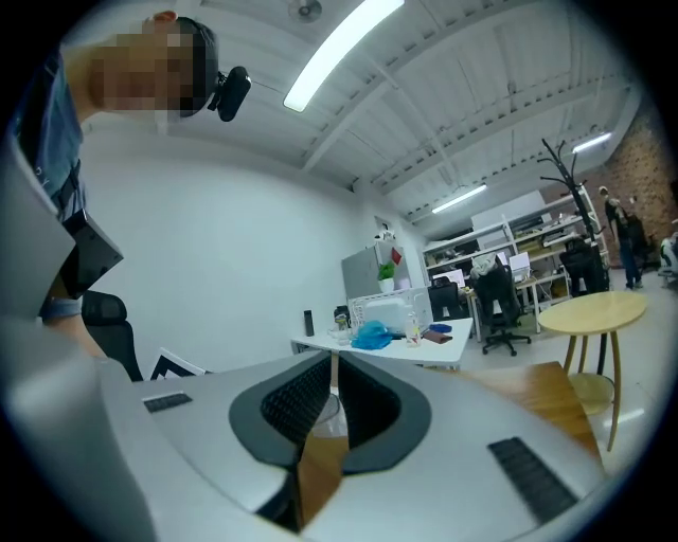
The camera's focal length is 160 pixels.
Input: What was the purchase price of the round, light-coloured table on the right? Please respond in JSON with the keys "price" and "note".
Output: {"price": null, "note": "The purchase price cannot be determined from the photo."}
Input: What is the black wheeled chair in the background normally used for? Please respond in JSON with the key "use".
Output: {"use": "sitting, typically while working at a desk"}
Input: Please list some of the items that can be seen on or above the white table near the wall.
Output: The items include a crumpled blue item resembling a plastic bag, a dark upright cylinder, a white box-shaped item and a green plant in a white pot.
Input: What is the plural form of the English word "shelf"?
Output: The plural form of "shelf" is "shelves".
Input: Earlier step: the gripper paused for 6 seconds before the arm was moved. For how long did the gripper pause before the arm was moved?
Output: The gripper paused for 6 seconds.
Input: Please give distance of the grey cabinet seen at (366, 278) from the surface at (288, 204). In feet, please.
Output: 3.5 feet
